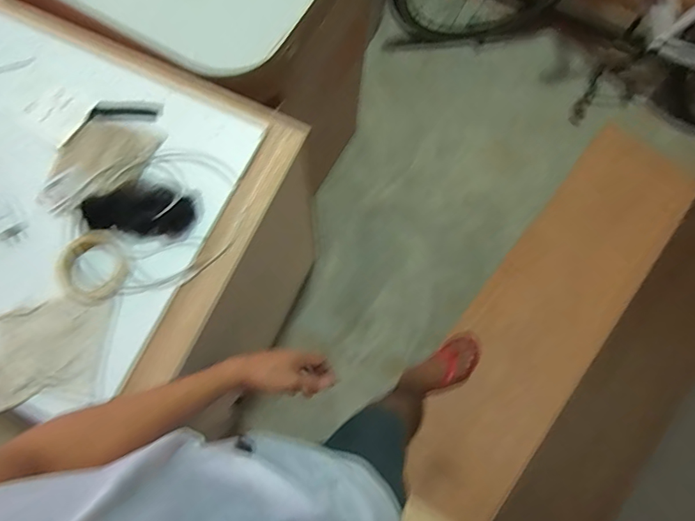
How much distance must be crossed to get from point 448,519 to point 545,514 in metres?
0.32

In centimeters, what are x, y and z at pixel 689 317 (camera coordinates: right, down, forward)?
(110.5, 18.2, 143.3)

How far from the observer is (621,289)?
4.928ft

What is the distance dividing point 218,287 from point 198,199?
143 millimetres

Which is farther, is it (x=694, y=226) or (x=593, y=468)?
(x=694, y=226)

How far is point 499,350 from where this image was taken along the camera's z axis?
4.684 feet

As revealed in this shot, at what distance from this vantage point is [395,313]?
1.48m

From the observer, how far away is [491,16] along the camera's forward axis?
171.9cm

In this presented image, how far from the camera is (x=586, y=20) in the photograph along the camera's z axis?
1.69 metres

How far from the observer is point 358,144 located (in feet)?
5.49

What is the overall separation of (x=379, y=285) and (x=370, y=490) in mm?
914

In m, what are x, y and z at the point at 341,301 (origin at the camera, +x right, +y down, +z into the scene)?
(-0.021, 0.140, 1.499)

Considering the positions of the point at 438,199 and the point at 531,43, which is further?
the point at 531,43

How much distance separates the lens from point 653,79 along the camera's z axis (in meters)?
1.69

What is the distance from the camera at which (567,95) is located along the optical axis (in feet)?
5.94

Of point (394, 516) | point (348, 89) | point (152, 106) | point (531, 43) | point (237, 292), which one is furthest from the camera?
point (531, 43)

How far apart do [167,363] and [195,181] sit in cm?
28.5

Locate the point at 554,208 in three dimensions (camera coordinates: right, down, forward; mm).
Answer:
(738, -186, 1580)

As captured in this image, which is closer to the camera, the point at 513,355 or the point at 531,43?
the point at 513,355

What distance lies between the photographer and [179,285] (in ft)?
2.18

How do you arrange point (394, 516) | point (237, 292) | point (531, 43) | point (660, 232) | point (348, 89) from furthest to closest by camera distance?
1. point (531, 43)
2. point (660, 232)
3. point (348, 89)
4. point (237, 292)
5. point (394, 516)

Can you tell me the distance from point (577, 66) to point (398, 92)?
774 millimetres

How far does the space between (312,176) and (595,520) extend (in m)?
1.31
